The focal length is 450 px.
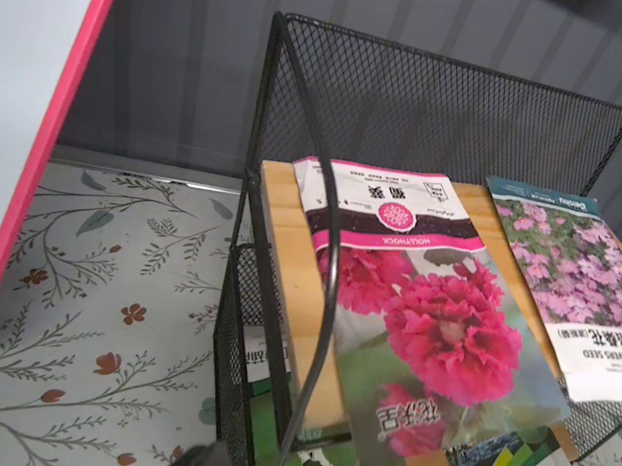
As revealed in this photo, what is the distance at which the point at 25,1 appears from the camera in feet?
0.809

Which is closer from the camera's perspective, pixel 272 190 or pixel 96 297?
pixel 272 190

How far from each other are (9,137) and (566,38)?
0.463 m

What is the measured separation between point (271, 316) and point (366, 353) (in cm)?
4.9

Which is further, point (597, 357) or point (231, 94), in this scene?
point (231, 94)

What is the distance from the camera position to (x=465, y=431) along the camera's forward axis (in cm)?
18.6

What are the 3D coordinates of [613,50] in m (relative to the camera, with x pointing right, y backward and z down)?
(0.334, -0.428, -0.192)

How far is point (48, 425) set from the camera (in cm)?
33.5

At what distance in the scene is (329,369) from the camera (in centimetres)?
20.1

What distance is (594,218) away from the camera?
32.9 cm

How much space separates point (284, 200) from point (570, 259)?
7.85 inches

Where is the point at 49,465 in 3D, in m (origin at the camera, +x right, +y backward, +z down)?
(-0.144, -0.321, 0.126)

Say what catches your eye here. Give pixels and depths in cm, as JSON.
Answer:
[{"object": "shelf", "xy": [282, 242], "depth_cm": 24.4}, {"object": "seed bag", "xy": [433, 325], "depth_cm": 22.1}]

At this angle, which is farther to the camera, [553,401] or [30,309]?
[30,309]

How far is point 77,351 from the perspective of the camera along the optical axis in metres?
0.369

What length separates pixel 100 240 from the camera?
0.433 meters

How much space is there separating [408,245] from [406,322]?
0.052 metres

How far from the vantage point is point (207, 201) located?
0.490 metres
